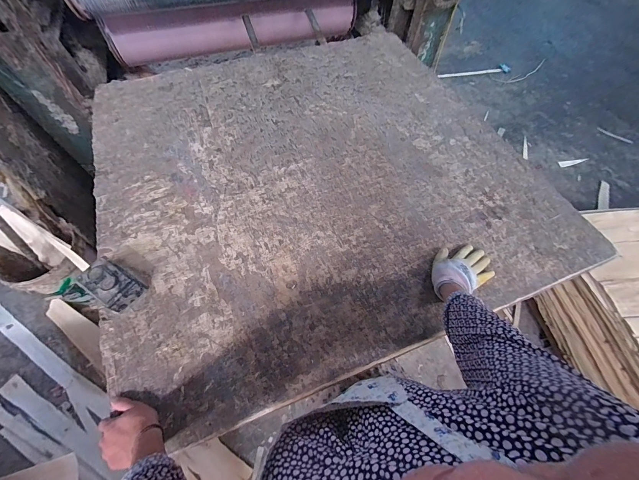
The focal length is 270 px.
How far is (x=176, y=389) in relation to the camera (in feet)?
1.756

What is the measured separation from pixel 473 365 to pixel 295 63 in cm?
122.6

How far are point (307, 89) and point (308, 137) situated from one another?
0.276m

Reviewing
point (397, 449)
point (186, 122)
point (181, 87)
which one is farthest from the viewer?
point (181, 87)

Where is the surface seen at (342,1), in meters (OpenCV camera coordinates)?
(0.118, -1.239, 1.401)

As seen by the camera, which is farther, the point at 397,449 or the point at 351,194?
the point at 351,194

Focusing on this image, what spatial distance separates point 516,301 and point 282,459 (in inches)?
25.05

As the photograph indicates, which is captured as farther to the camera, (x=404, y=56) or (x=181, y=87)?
(x=404, y=56)

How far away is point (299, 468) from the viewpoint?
0.284 metres

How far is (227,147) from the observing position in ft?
2.845

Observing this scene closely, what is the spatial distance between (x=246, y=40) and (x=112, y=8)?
54.8 cm

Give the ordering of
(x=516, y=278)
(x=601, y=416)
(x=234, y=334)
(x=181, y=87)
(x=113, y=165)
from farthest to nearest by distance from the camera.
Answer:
(x=181, y=87) > (x=113, y=165) > (x=516, y=278) > (x=234, y=334) > (x=601, y=416)

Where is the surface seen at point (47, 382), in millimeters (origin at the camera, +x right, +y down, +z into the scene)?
(-1246, 652, 1236)

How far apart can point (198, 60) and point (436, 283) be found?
1.895m

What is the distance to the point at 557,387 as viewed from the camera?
24.8 centimetres

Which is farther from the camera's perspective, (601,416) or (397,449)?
(397,449)

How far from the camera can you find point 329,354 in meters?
0.580

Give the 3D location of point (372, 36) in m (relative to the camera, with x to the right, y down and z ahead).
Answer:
(0.256, -0.975, 1.292)

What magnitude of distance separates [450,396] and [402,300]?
1.147 ft

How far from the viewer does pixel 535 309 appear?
1.406 m

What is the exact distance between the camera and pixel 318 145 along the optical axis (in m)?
0.892

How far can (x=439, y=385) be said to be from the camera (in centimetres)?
130.7

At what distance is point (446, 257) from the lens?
0.699 meters
